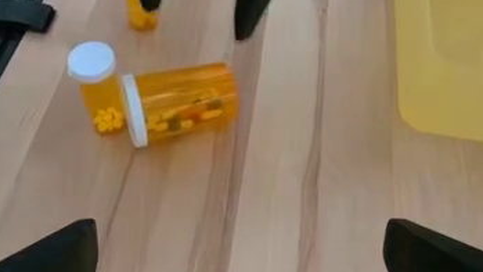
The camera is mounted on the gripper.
<question>What advance is still needed to bring the fingertips level with the medicine bottle at (x=92, y=57) in inches? Reply in plain English.</question>
<answer>The forward offset of the medicine bottle at (x=92, y=57) from the gripper's fingertips along the gripper's pointing direction is 6.3 inches.</answer>
<question>How much left-right adjustment before the fingers are lined up with the medicine bottle at (x=92, y=57) in inches? Reply in plain English.</question>
<answer>The left-right offset of the medicine bottle at (x=92, y=57) with respect to the end effector is 2.8 inches to the left.</answer>
